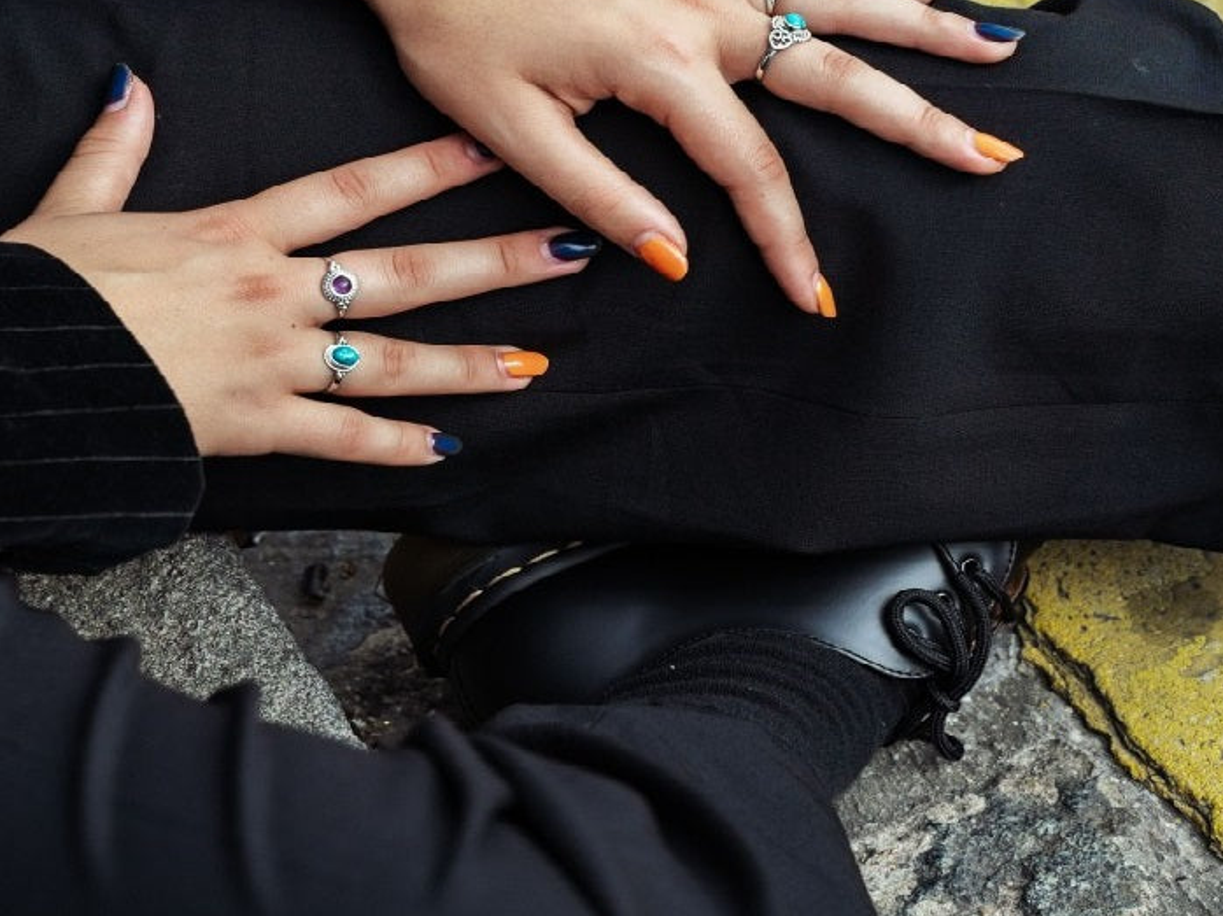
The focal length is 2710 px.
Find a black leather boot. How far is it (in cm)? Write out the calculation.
Position in the image: (684, 601)
Endpoints: (393, 606), (1013, 612)
Size in pixels = √((1013 − 393)² + (612 − 606)²) = 620 px
True size ≈ 19.0 cm
Distance = focal length × true size ÷ size in pixels = 2710 × 19.0 ÷ 620 = 83.0 cm
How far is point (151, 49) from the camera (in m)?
0.786
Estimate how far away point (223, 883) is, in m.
0.641
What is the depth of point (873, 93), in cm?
76.4
